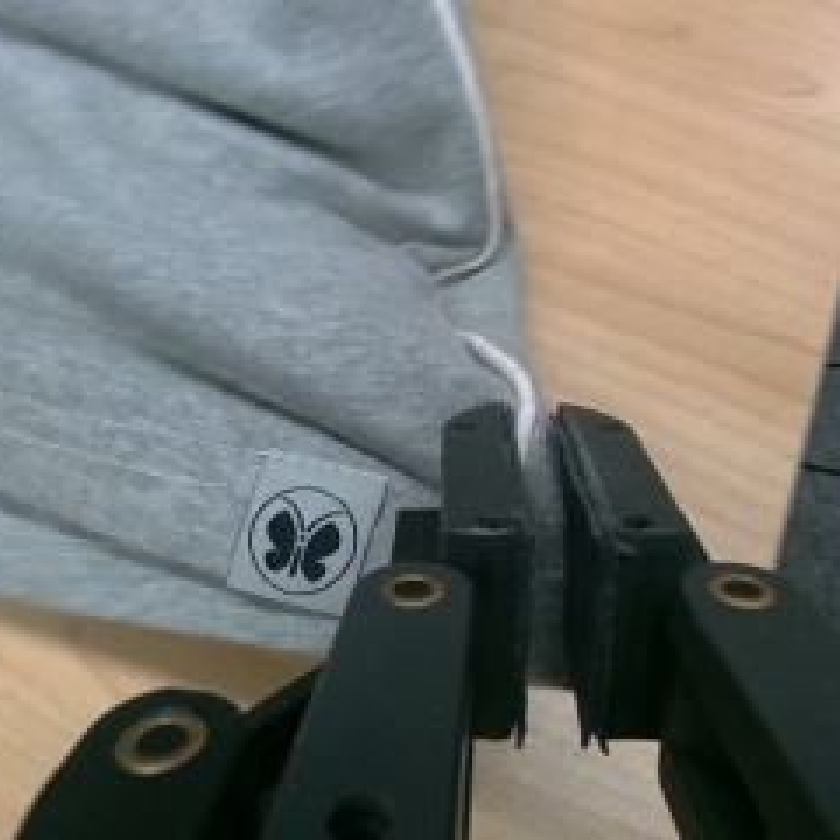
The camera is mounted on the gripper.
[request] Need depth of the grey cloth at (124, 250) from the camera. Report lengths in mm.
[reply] 159 millimetres or so.
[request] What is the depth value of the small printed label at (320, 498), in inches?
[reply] That's 5.3 inches.
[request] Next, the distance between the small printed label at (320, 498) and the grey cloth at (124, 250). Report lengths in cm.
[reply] Roughly 7.2 centimetres.
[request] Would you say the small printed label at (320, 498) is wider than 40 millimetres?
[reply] No.
